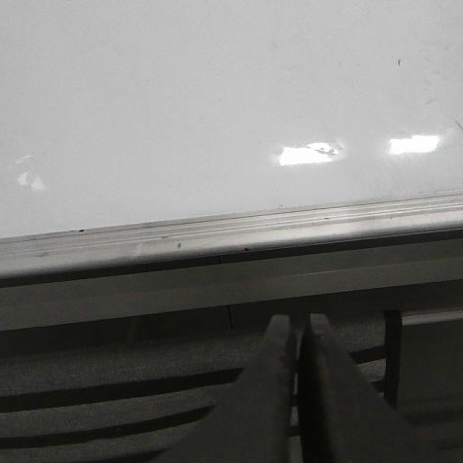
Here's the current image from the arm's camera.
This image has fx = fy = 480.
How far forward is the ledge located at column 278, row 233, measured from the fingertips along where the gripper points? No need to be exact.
13 cm.

